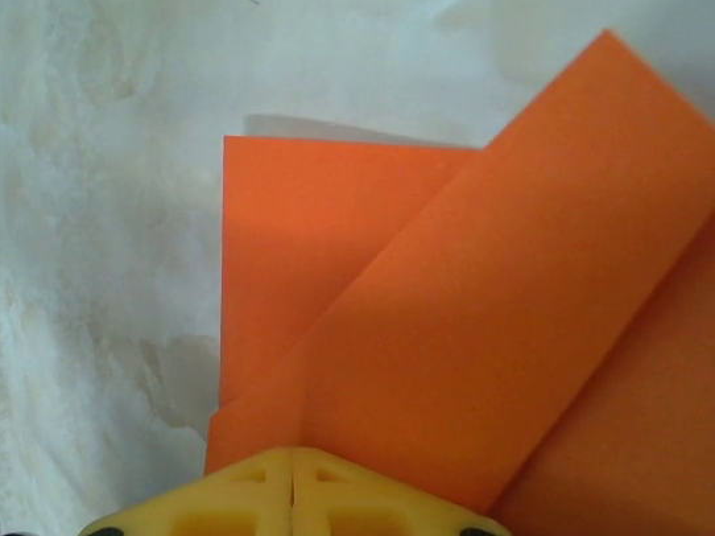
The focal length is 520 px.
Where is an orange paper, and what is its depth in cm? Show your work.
Pixel: (458, 347)
Edges: (398, 235), (568, 405)
Apparent span = sqrt((568 - 398)^2 + (405 - 235)^2) = 240 px
Real span: about 3.0 cm
Distance from the camera = focal length * real span / apparent span = 520 * 3.0 / 240 = 6.5 cm
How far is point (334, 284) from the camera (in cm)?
8.5
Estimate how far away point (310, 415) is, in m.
0.089
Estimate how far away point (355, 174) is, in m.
0.080
